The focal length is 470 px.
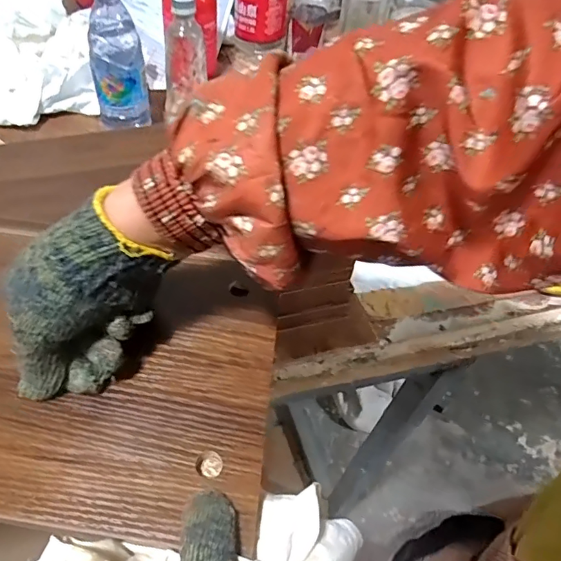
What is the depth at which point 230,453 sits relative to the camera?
25.4 centimetres

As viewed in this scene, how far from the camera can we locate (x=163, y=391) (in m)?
0.273

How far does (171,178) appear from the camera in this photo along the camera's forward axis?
216 millimetres

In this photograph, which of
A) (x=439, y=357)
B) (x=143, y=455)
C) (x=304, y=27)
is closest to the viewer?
(x=143, y=455)

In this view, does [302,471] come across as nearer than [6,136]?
No

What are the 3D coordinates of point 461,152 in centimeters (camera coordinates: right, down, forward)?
(6.9, -4.9, 19.7)

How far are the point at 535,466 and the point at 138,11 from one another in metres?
1.413

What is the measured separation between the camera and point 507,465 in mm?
1288

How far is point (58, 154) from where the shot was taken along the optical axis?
0.437 metres

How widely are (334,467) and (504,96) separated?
1194 mm

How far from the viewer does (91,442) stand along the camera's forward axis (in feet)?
0.810

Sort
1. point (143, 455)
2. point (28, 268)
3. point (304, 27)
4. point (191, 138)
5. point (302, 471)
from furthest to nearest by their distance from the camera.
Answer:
1. point (302, 471)
2. point (304, 27)
3. point (143, 455)
4. point (28, 268)
5. point (191, 138)

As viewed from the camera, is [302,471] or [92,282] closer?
[92,282]

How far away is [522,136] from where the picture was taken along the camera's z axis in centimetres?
18.1

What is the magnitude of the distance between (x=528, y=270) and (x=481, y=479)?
1.255 m

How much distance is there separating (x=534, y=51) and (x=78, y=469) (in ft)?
0.893

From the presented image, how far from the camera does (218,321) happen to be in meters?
0.310

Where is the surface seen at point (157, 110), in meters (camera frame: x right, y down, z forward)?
(-0.194, -0.261, 0.722)

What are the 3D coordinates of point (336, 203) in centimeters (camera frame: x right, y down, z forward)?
(2.3, -3.4, 21.6)

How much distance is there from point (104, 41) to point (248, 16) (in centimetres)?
29.3

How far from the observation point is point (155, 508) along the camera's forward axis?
22.9cm

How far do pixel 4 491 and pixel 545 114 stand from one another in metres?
0.288

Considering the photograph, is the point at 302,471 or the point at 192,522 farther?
the point at 302,471
